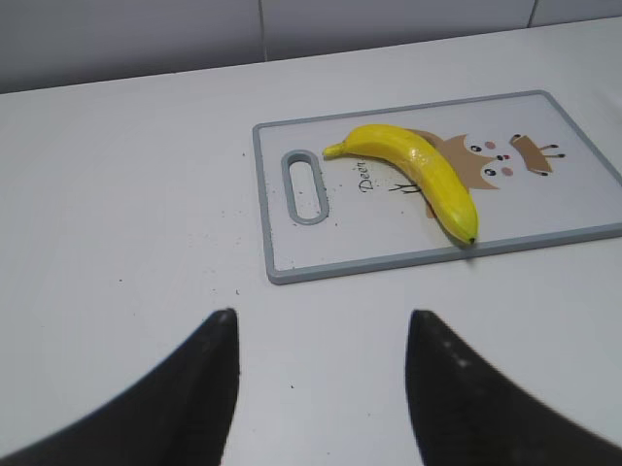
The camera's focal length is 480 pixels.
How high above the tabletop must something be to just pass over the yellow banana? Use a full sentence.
The top of the yellow banana is 0.038 metres above the tabletop.
